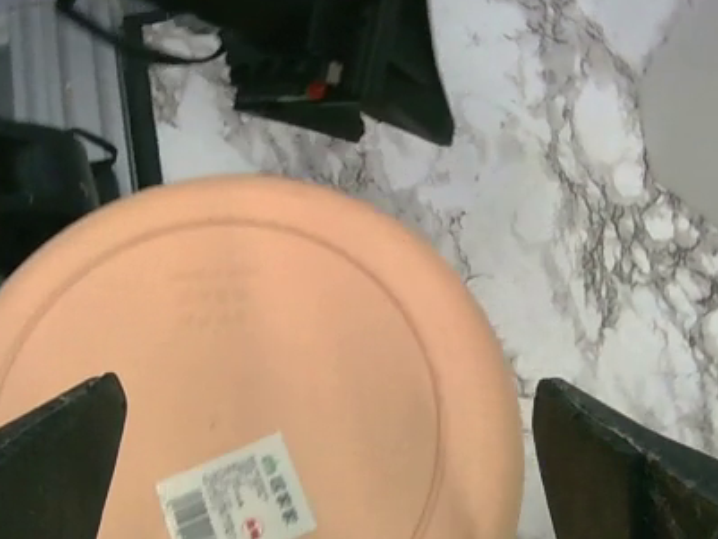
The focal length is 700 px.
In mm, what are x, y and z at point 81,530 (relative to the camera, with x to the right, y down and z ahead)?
(-51, 48, 126)

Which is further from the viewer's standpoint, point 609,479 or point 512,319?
point 512,319

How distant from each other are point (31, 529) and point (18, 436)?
0.048ft

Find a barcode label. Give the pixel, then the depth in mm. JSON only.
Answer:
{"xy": [237, 509], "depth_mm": 212}

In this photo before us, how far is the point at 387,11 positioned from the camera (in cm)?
30.6

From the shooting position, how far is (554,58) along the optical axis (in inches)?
23.44

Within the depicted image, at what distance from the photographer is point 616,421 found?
0.372ft

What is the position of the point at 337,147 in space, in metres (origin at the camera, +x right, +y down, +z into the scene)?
(-0.017, -0.096, 0.563)

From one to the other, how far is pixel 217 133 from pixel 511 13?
0.898 feet

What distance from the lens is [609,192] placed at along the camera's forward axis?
53.9 cm

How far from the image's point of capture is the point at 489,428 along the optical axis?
8.73 inches

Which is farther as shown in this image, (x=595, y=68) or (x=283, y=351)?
(x=595, y=68)

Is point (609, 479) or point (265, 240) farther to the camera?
point (265, 240)

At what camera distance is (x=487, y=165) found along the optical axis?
55.2 centimetres

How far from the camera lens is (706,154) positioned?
49.2 cm

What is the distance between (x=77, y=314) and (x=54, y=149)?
202 millimetres

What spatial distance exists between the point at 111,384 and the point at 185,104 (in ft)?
1.565

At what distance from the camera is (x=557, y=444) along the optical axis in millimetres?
130
